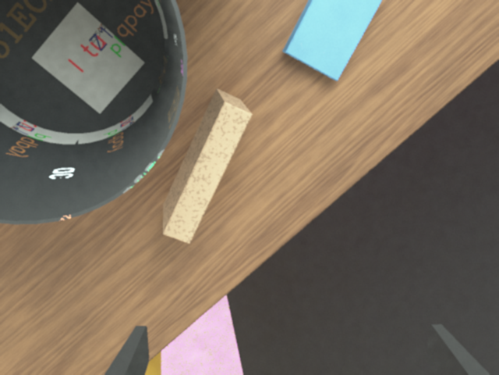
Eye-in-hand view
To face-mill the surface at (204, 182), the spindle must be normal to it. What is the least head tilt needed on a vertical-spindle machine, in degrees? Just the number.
0
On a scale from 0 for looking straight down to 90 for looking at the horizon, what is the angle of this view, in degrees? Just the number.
23
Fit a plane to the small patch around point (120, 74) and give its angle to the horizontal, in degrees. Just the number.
0
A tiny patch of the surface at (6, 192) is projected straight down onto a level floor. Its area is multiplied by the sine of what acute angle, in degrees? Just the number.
1
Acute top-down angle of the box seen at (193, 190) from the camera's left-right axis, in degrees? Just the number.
64
